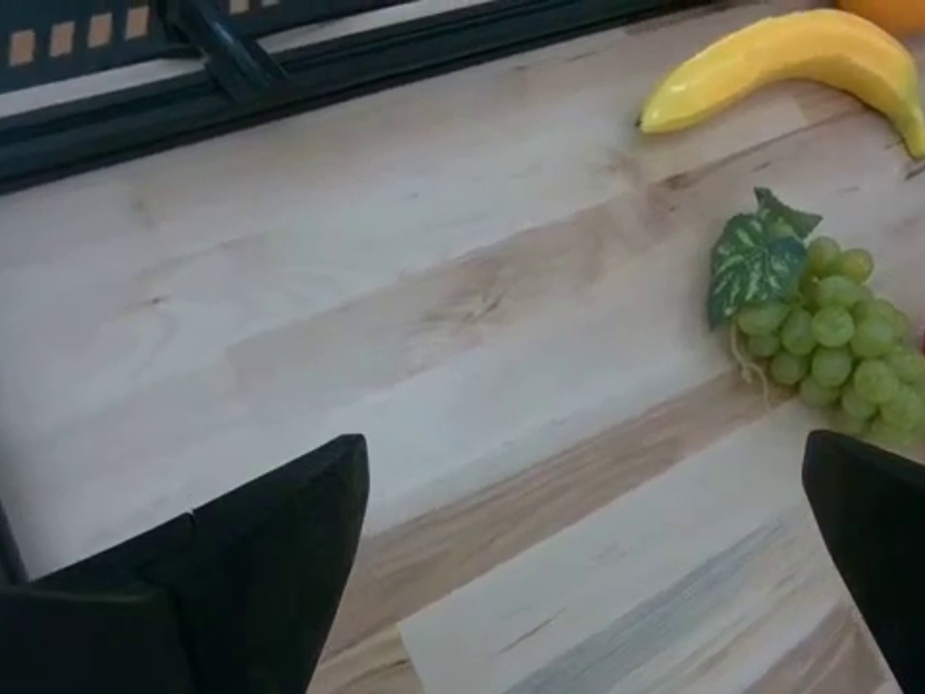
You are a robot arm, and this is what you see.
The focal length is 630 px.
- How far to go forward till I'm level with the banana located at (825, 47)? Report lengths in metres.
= 0.292
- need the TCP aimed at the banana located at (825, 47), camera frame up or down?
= up
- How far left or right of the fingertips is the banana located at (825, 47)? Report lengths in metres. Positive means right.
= 0.156
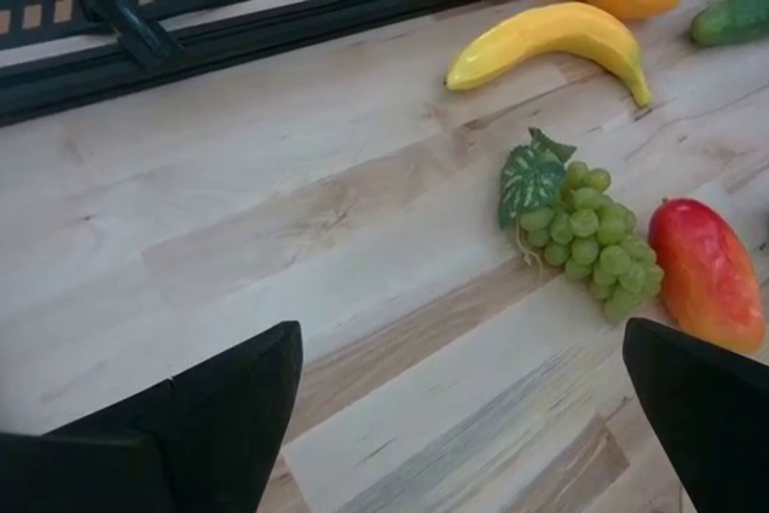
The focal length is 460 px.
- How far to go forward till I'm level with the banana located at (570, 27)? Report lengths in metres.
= 0.312
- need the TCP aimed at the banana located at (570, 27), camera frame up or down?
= up
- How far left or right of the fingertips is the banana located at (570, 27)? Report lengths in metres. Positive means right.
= 0.108
